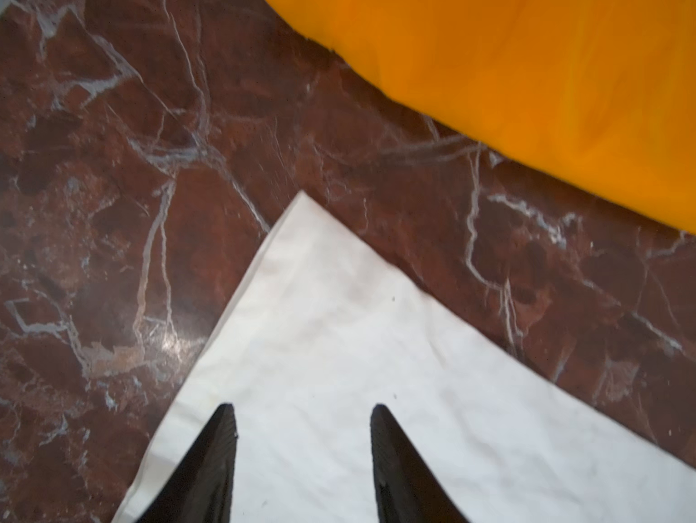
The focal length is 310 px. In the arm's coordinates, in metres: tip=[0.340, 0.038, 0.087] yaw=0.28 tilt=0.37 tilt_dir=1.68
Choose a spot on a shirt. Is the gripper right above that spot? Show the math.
Shirt: pixel (343, 379)
Where the gripper would land: (294, 330)
Offset right in the image ≈ 0.028 m
Offset up in the image ≈ -0.028 m
Image right, in the arm's axes = (cos(yaw), sin(yaw)) = (cos(0.28), sin(0.28)) = (0.961, 0.276)
Image up, in the arm's axes = (-sin(yaw), cos(yaw)) = (-0.276, 0.961)
Move = offset right × image right + offset up × image up = 0.028 × (0.961, 0.276) + (-0.028) × (-0.276, 0.961) = (0.035, -0.019) m
New position = tip + move = (0.340, 0.038) + (0.035, -0.019) = (0.375, 0.019) m
Length of the move = √(0.035² + (-0.019)²) = 0.040 m
Lined up (within 0.02 m)? 0.040 ≥ 0.02, so no
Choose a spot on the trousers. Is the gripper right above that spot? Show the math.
Trousers: pixel (533, 72)
Where the gripper would land: (294, 330)
Offset right in the image ≈ 0.097 m
Offset up in the image ≈ 0.115 m
Image right, in the arm's axes = (cos(yaw), sin(yaw)) = (cos(0.28), sin(0.28)) = (0.961, 0.276)
Image up, in the arm's axes = (-sin(yaw), cos(yaw)) = (-0.276, 0.961)
Move = offset right × image right + offset up × image up = 0.097 × (0.961, 0.276) + 0.115 × (-0.276, 0.961) = (0.061, 0.137) m
New position = tip + move = (0.340, 0.038) + (0.061, 0.137) = (0.401, 0.175) m
Length of the move = √(0.061² + 0.137²) = 0.150 m
Lined up (within 0.02 m)? 0.150 ≥ 0.02, so no
